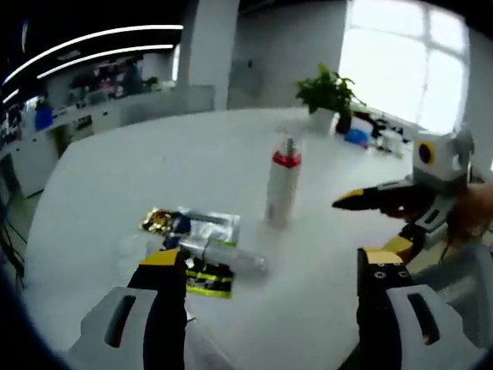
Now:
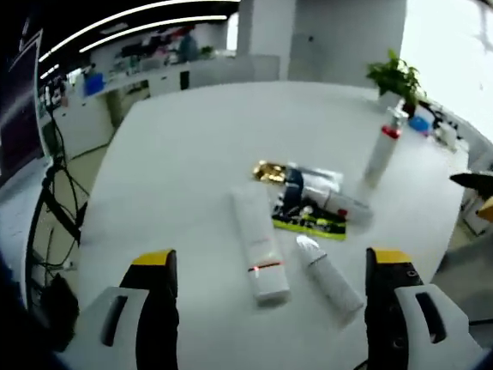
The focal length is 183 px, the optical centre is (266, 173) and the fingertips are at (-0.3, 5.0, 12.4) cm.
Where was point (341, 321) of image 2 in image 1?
out of view
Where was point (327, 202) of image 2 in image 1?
[204, 256]
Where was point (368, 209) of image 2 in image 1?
[254, 262]
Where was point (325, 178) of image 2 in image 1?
[217, 224]
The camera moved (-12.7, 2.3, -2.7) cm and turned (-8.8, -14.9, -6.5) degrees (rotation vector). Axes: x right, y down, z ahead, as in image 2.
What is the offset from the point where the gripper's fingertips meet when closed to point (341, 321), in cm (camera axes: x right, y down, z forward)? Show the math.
Same point in image 1: out of view, so can't triangulate
Depth by eye ~ 15.0 cm
Right of the camera ~ 9.0 cm
Down from the camera ~ 17.7 cm
Offset = (right, down, depth) - fingertips = (9.0, 17.7, 15.0) - (-0.3, 5.0, 12.4) = (9.3, 12.7, 2.6) cm
Would closing now pinch that exact spot? no
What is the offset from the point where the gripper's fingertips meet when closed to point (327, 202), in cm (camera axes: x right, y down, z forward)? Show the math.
Same point in image 1: (204, 256)
Lens distortion: too large to triangulate
Depth by eye ~ 26.9 cm
Right of the camera ~ 9.5 cm
Down from the camera ~ 4.4 cm
Offset = (right, down, depth) - fingertips = (9.5, 4.4, 26.9) - (-0.3, 5.0, 12.4) = (9.8, -0.6, 14.5) cm
Would closing now pinch that exact spot? no
